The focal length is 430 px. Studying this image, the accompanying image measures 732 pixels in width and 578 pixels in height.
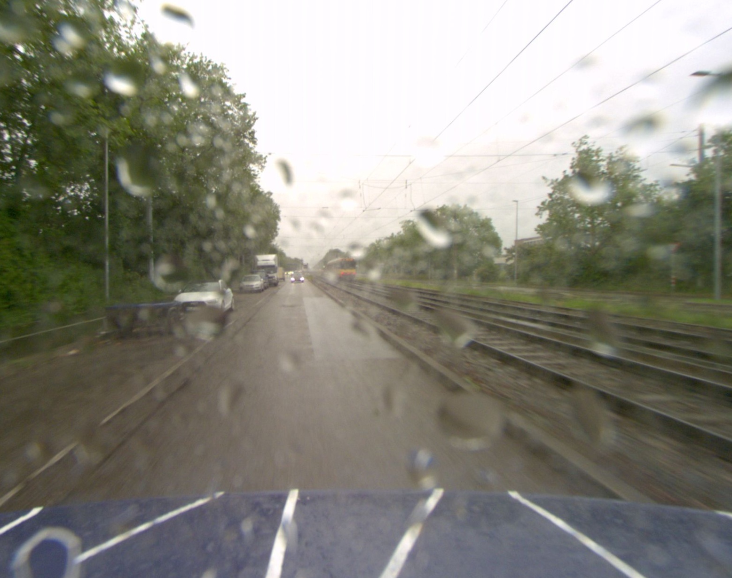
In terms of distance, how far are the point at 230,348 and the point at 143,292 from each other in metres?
15.1

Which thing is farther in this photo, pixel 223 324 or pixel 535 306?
pixel 535 306

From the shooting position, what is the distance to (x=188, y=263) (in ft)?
104

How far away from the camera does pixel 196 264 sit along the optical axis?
3394 cm

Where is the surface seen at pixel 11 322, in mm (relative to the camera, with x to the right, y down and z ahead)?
(-10106, 959, 10636)

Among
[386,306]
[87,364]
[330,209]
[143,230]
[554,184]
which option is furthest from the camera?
[554,184]

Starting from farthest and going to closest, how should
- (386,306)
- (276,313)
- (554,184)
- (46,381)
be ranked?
(554,184) → (386,306) → (276,313) → (46,381)

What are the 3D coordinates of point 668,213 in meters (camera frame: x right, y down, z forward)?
(22.23, -5.80, 36.73)

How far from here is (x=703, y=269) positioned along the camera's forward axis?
3380 cm

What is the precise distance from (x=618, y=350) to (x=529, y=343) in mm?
1584

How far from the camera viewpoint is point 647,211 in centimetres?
4043

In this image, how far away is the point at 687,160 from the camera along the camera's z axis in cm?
3305

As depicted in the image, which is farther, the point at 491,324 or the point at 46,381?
the point at 491,324

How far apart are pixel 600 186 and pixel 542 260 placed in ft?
32.9

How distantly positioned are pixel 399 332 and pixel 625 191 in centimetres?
3307

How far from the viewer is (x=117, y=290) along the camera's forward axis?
18977 millimetres

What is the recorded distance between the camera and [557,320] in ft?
48.1

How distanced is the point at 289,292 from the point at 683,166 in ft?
95.3

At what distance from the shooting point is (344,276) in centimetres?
6445

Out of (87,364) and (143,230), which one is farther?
(143,230)

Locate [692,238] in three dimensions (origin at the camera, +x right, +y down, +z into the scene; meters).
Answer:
(21.19, -3.46, 32.76)

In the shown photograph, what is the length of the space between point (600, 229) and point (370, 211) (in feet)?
67.9

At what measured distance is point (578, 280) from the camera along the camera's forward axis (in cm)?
4490
